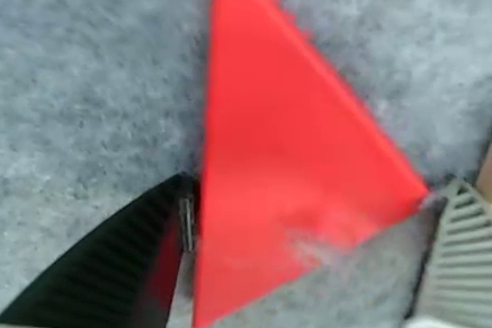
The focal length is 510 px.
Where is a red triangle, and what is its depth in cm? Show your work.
Location: (282, 143)
Opposite edges: (205, 135), (394, 145)
Apparent size = √((394 - 205)² + (145 - 135)²) = 189 px
True size ≈ 4.5 cm
Distance from the camera = focal length · true size / apparent size = 510 · 4.5 / 189 = 12.1 cm
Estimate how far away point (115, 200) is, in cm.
14.0
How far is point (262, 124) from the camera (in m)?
0.115
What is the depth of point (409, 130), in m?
0.124
